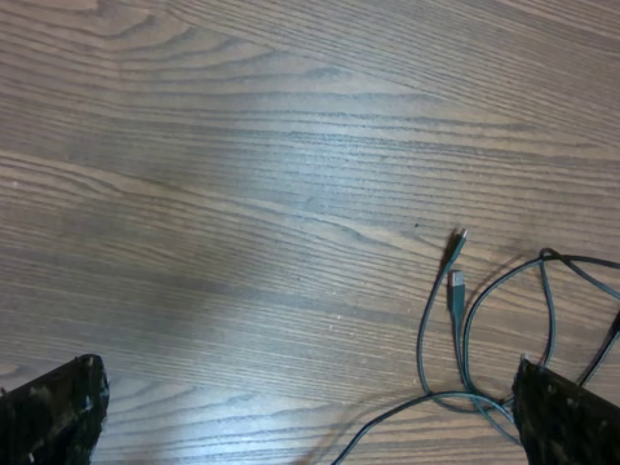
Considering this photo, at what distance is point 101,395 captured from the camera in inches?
3.73

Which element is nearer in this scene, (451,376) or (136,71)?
(136,71)

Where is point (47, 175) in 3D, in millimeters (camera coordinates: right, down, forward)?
(-198, -43, 318)

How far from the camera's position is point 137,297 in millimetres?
339

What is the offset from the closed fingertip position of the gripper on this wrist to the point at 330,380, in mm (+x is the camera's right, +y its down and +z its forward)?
(17, 99, 280)

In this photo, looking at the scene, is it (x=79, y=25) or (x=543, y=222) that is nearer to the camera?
(x=79, y=25)

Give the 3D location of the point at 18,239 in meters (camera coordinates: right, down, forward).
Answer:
(-0.221, 0.005, 0.320)

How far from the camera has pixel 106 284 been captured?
334 millimetres

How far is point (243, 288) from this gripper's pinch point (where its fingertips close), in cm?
26.4

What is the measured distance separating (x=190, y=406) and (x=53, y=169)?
219 millimetres

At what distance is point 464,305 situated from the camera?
1.277ft

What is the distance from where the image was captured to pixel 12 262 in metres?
0.321

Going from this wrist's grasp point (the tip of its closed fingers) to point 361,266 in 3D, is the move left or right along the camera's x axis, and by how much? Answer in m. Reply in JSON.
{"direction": "right", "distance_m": 0.044}

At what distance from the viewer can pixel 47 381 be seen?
7.7 cm

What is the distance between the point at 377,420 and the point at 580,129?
13.12 inches

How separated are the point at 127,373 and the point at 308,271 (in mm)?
170

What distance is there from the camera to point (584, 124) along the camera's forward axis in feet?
1.275

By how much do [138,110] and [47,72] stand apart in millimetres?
68

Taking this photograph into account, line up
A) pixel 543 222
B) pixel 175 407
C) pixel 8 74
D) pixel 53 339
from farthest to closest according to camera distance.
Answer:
1. pixel 543 222
2. pixel 175 407
3. pixel 53 339
4. pixel 8 74

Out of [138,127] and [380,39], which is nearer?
[138,127]

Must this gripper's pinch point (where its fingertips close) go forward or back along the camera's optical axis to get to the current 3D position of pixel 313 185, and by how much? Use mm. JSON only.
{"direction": "forward", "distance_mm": 257}

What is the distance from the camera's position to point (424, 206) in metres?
0.371

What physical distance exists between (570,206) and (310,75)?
27.5 centimetres

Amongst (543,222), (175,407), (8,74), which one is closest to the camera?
(8,74)

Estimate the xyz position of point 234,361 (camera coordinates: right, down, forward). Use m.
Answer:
(-0.064, 0.110, 0.359)

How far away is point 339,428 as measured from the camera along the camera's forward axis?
1.255 feet

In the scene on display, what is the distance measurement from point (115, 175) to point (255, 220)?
11.2 centimetres
